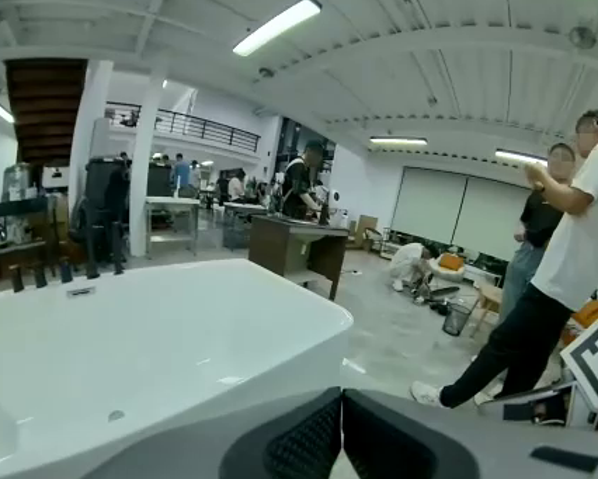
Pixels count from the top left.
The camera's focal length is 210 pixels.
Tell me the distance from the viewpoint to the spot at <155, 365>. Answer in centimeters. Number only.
34.2

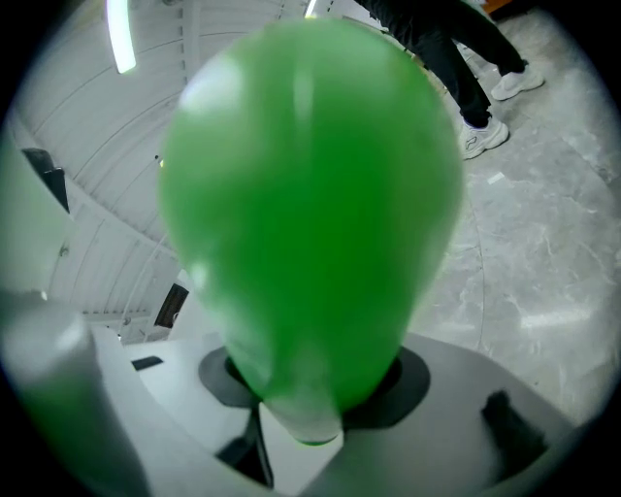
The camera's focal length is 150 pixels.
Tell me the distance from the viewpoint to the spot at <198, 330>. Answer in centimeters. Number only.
21.7

